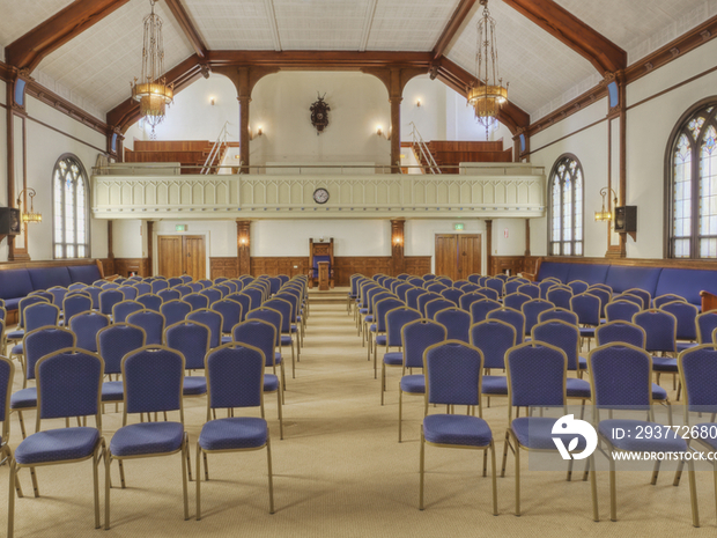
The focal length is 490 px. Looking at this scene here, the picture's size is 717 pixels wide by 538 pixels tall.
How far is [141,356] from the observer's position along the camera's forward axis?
148 inches

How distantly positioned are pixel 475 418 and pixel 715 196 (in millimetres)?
10144

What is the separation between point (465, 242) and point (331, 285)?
6218mm

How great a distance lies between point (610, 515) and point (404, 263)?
59.1ft

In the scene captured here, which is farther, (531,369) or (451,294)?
(451,294)

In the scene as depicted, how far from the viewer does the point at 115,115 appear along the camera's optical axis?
60.4 ft

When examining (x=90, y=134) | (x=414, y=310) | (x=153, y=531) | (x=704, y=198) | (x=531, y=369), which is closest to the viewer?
(x=153, y=531)

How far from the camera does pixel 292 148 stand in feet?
74.1

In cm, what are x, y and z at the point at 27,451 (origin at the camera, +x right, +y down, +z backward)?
(-216, 119, -311)

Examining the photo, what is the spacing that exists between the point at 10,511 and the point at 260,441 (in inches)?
61.0

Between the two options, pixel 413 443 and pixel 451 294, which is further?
pixel 451 294

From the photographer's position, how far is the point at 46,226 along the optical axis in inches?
569

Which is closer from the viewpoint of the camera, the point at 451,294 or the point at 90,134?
the point at 451,294

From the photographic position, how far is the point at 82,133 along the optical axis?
650 inches

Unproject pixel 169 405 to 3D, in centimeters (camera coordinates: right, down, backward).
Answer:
(-150, 108, -381)

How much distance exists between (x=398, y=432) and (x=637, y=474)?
2.05 meters

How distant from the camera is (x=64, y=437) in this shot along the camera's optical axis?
3.34 meters

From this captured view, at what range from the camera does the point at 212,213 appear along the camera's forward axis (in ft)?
55.8

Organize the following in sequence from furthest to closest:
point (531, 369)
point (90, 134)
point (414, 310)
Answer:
point (90, 134)
point (414, 310)
point (531, 369)

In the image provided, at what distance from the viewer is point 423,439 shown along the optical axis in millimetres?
3596

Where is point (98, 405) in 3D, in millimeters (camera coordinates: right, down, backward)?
(-2009, 1056, -3710)

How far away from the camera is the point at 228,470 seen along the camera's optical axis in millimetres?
4020

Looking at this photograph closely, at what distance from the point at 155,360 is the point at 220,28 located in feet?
50.9
